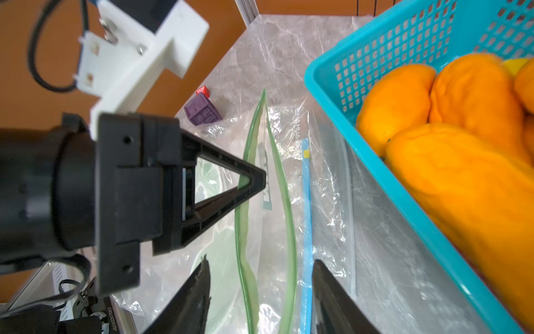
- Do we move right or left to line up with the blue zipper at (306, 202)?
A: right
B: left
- A: right
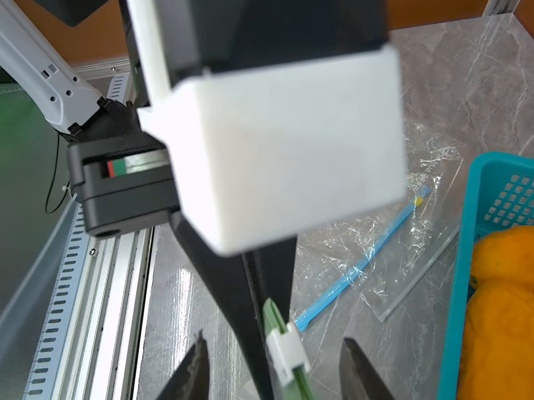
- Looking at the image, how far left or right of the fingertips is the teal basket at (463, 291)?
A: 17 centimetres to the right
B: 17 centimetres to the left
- A: 17 centimetres to the right
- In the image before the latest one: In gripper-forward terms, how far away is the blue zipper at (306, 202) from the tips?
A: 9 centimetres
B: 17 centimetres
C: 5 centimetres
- B: 17 centimetres
